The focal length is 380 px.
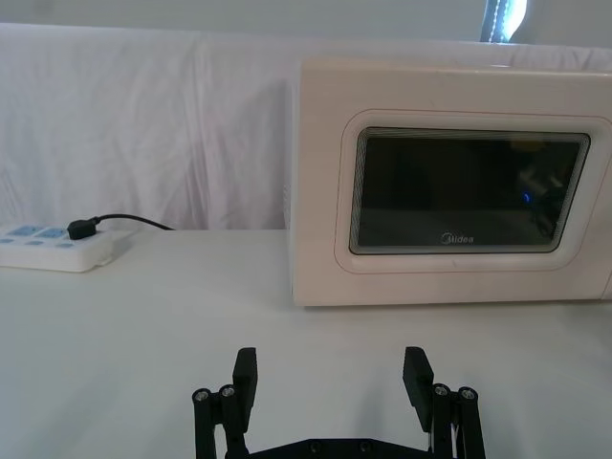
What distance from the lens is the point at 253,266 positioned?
0.504m

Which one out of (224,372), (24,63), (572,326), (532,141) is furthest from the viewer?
(24,63)

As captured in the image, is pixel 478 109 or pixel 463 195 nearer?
pixel 478 109

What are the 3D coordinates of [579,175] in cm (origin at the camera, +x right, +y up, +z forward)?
(26.8, 5.4, 37.3)

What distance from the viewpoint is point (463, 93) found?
0.324m

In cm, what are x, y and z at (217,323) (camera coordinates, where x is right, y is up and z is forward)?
(-9.3, -9.5, 38.3)

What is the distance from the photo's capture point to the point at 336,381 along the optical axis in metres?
0.312

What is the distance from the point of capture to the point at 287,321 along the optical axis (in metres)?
0.389

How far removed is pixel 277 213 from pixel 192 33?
0.316m

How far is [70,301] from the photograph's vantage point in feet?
1.350

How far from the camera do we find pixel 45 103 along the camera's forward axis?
568 mm

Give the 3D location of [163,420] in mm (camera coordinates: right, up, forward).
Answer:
(-105, -138, 272)

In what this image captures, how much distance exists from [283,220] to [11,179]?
17.59 inches

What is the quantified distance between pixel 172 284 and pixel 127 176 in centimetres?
27.0

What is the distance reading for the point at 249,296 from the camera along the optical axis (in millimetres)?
431

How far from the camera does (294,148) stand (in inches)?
13.35

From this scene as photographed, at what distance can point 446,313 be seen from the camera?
408 mm

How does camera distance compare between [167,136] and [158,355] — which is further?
[167,136]

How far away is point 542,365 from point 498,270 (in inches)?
4.05

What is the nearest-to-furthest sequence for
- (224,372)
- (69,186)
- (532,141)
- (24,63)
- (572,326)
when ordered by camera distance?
(224,372) → (532,141) → (572,326) → (24,63) → (69,186)

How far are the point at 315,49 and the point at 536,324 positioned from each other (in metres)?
0.493

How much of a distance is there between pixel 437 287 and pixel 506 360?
94mm

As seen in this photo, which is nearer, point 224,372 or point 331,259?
point 224,372
